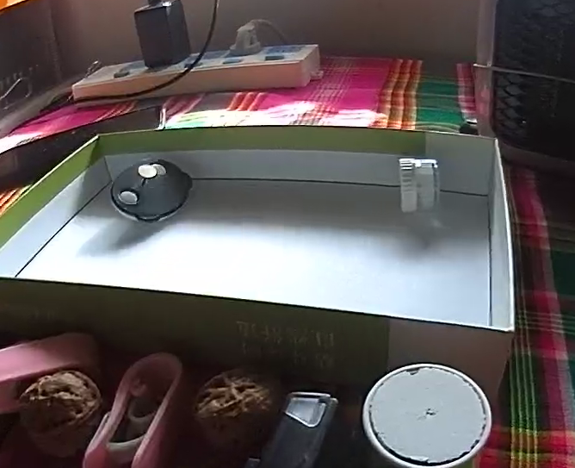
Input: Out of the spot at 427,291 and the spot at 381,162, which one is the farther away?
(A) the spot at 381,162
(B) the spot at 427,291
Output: A
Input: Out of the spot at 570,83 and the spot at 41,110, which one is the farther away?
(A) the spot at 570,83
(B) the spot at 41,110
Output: B
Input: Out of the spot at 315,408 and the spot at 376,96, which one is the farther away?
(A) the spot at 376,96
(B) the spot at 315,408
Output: A
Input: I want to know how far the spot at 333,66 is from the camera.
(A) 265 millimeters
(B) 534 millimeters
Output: B
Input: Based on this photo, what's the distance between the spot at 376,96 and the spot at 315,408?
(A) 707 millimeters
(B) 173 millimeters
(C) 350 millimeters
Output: C
